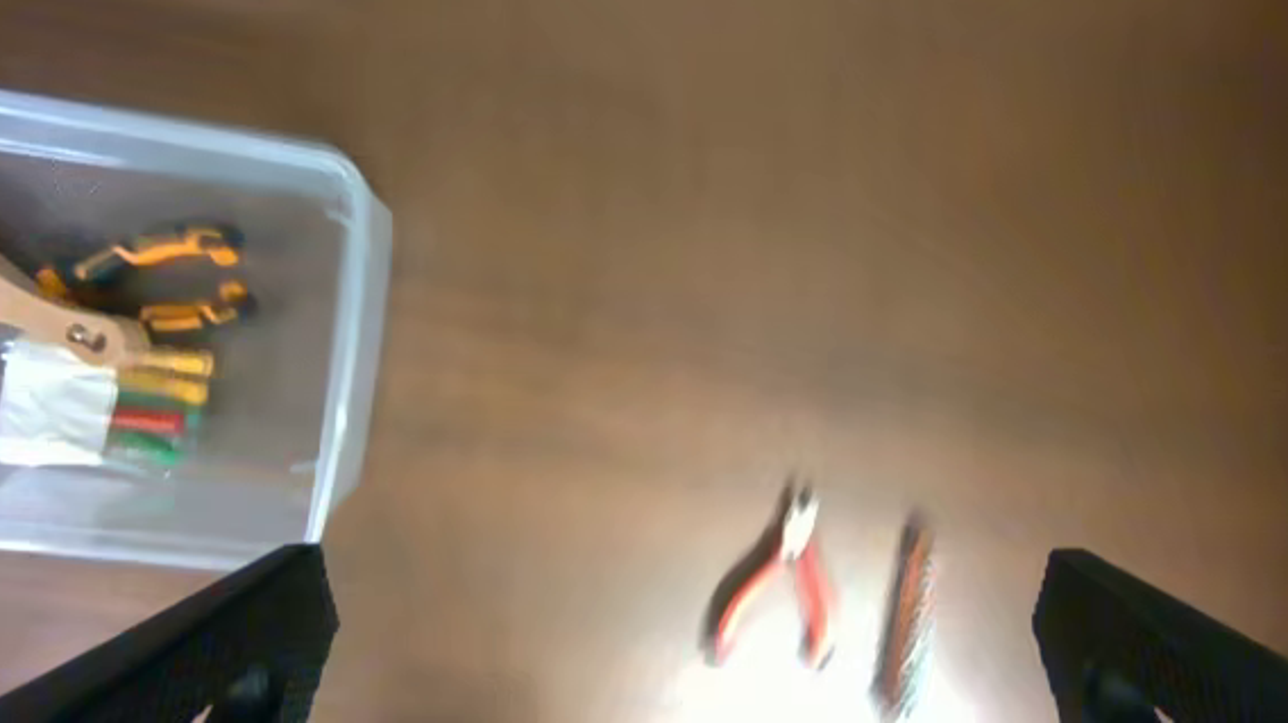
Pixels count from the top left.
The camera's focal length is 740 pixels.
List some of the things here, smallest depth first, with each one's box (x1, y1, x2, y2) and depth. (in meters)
- orange and black clamp: [68, 224, 243, 283], 0.394 m
- orange and black clamp: [138, 281, 256, 333], 0.402 m
- red pliers: [707, 487, 837, 669], 0.438 m

